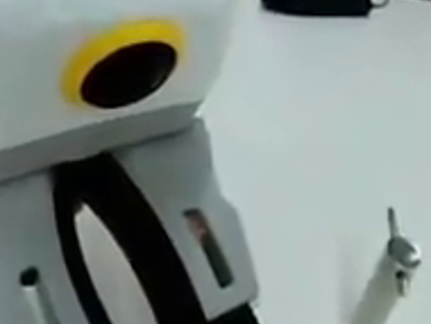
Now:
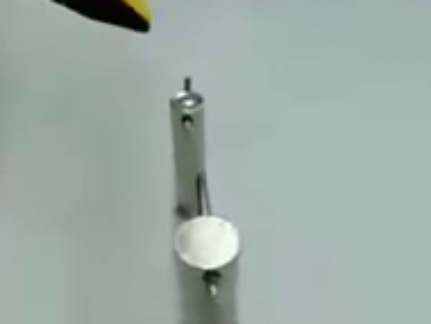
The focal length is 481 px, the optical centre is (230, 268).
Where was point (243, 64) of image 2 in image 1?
[388, 155]
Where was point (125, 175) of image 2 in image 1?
[271, 286]
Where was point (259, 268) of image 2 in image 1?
out of view
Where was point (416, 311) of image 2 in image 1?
out of view
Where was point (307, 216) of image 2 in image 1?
out of view
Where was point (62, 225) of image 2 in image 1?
out of view
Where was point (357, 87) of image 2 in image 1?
out of view
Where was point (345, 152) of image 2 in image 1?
out of view
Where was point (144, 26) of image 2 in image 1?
moved
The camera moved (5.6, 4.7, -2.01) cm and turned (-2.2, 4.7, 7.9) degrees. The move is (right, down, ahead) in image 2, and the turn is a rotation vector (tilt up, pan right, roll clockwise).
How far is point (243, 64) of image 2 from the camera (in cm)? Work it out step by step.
Same point in image 1: (388, 155)
Lens distortion: too large to triangulate
Depth by eye ≈ 31.1 cm
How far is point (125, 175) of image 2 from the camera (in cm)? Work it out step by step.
Same point in image 1: (271, 286)
Lens distortion: small
With the camera's turn undone = (271, 286) rotated by (2.2, -4.7, -7.9) degrees = (232, 264)
Shift in x = 232 − 125 = 107 px
Pixels from centre = 232 − 230 = 2 px
Depth = (focal length × move right − pixels from centre × move ahead) / shift = (481 × 5.6 − 2 × (-2.01)) / 107 = (2693.6 − (-4.02)) / 107 = 2697.62 / 107 = 25.2 cm
